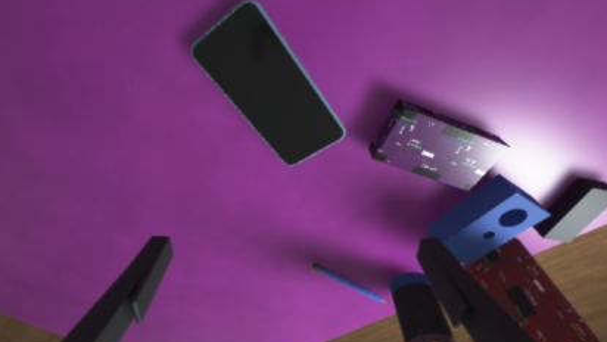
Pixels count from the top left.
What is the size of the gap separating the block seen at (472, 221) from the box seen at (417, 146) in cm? 2.6 cm
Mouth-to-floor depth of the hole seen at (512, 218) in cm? 1.7 cm
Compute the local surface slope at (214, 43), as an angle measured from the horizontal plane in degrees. 0 degrees
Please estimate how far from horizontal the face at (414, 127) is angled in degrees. 0 degrees
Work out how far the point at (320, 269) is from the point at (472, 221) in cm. 18.3 cm
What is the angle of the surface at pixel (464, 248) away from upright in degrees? 90 degrees
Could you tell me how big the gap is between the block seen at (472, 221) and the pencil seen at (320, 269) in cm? 12.6 cm
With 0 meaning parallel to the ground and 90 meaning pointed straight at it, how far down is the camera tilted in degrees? 53 degrees
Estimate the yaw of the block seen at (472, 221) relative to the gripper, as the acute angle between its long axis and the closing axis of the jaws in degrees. 58 degrees
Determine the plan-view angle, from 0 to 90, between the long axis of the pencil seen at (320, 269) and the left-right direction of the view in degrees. 37 degrees
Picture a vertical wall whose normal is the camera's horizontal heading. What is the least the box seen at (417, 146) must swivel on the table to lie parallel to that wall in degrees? 22 degrees
